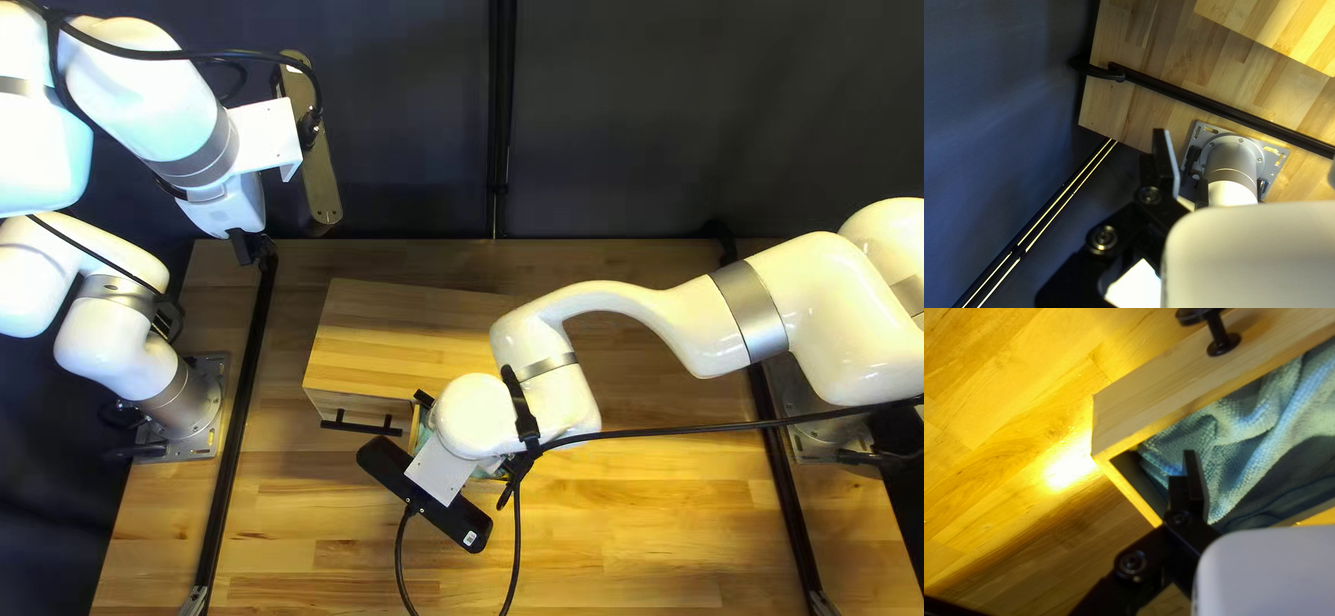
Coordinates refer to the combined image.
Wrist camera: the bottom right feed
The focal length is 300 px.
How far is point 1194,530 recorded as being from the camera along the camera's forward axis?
95 mm

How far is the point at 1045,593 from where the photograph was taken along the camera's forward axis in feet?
1.604

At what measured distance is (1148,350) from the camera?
0.884 ft

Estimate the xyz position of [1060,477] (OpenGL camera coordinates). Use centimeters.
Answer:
(-7.7, -1.8, -34.8)

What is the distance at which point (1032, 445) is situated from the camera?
318 mm

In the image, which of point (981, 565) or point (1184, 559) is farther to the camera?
point (981, 565)

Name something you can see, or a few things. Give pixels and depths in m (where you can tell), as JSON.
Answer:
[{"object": "towel", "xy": [1267, 419]}, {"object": "open drawer", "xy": [1181, 381], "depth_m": 0.146}]

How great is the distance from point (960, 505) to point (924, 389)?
0.140 meters

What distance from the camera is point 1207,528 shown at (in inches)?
3.74

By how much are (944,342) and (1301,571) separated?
0.941 feet

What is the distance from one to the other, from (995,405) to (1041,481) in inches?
3.86

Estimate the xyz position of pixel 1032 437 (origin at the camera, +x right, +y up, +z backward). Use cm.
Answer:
(-9.6, 2.5, -31.2)

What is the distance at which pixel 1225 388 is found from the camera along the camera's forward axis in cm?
12.8

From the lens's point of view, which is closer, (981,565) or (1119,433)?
(1119,433)

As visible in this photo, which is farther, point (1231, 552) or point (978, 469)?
point (978, 469)

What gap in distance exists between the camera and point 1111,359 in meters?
0.271

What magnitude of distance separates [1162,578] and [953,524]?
13.87 inches

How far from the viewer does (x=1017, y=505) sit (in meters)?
0.366
